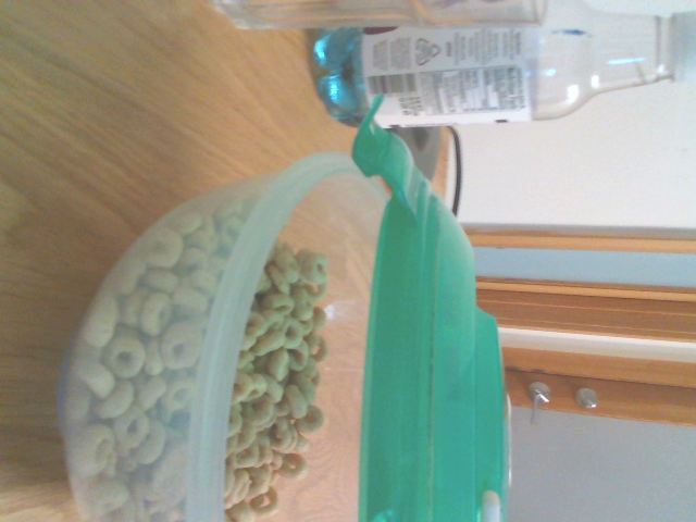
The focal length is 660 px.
Checking point (420, 58) against point (98, 212), the farther from the camera turns out to be point (420, 58).
Checking point (2, 286) against point (346, 107), the farther from the camera turns out to be point (346, 107).
Checking point (624, 409) against point (680, 59), the farther from the camera turns out to be point (624, 409).
Point (87, 259) appears at a camera distance of 0.233 meters.
The straight-line distance between point (2, 286) and point (420, 58) is 0.221 meters.
